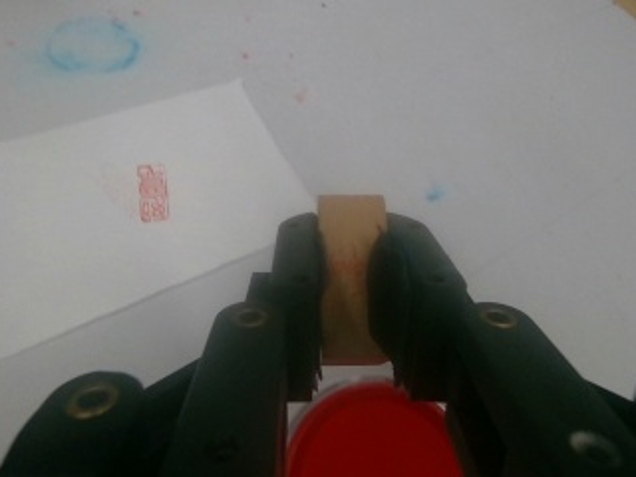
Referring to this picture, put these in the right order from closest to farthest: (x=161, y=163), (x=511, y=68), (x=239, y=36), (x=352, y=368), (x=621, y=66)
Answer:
(x=352, y=368), (x=161, y=163), (x=239, y=36), (x=511, y=68), (x=621, y=66)

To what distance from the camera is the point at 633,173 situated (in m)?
0.27

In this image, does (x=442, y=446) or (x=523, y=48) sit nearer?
(x=442, y=446)

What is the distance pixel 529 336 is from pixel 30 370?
0.586ft

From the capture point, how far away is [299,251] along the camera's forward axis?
0.295ft

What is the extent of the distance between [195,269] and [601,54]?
1.093 feet

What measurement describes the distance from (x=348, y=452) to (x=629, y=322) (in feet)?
0.54

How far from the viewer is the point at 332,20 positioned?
28.8 centimetres

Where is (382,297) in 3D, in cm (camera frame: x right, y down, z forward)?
(1.4, 1.2, 9.2)

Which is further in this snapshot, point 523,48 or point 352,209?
point 523,48

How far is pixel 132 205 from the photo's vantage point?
0.20 m

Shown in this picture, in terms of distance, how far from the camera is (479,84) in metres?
0.28

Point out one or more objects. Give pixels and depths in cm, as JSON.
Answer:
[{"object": "wooden stamp block", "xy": [352, 223], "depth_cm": 10.1}]

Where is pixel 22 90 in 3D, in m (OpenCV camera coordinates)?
(-0.154, -0.077, 0.222)

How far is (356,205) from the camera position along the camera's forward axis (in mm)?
104

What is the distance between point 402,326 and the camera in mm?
82

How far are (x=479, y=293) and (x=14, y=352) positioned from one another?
0.675 ft

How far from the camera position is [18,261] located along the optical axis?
0.600ft
